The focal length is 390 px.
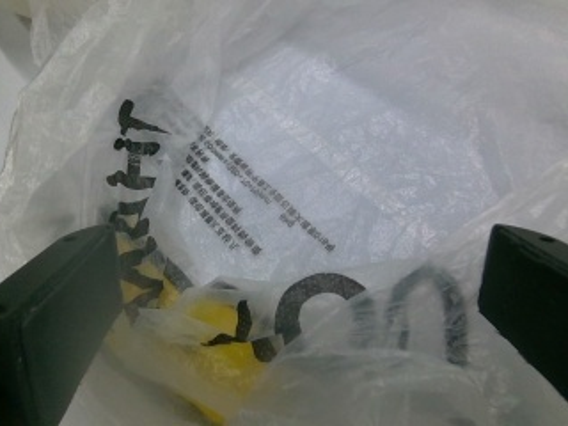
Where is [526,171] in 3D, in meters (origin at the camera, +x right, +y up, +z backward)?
(0.089, 0.015, -0.146)

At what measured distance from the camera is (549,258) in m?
0.075

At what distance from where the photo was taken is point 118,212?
145mm

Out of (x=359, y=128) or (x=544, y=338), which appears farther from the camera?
(x=359, y=128)

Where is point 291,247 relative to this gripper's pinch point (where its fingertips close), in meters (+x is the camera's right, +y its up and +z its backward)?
(0.000, -0.006, -0.030)

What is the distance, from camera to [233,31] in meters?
0.185

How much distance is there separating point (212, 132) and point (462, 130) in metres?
0.104

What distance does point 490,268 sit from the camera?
0.294 ft

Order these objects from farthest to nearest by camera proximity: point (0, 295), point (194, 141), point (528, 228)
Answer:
point (194, 141), point (528, 228), point (0, 295)

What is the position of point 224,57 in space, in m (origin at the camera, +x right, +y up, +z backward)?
(-0.029, 0.076, -0.187)

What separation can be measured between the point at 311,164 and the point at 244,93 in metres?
0.051

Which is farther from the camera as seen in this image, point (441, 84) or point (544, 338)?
point (441, 84)

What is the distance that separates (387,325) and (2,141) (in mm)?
200

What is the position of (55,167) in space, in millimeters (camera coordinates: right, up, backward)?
(-82, 16, -134)

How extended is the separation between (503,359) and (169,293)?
4.03 inches

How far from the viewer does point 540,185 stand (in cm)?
14.3

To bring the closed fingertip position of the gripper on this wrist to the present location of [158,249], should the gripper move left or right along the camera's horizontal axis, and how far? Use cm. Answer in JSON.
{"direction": "left", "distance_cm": 4.9}

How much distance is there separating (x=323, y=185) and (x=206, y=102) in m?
0.070

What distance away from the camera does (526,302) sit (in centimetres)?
8.0

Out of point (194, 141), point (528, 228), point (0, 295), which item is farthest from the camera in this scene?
point (194, 141)

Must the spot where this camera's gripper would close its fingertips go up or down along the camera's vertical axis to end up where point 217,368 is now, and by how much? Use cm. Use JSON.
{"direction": "down", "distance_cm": 3.9}

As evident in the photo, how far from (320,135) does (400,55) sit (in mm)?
55

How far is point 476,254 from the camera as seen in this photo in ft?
0.403

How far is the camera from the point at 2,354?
53 millimetres

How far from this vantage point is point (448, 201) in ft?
0.474

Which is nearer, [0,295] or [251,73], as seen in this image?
[0,295]

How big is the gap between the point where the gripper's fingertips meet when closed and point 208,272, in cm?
4.5
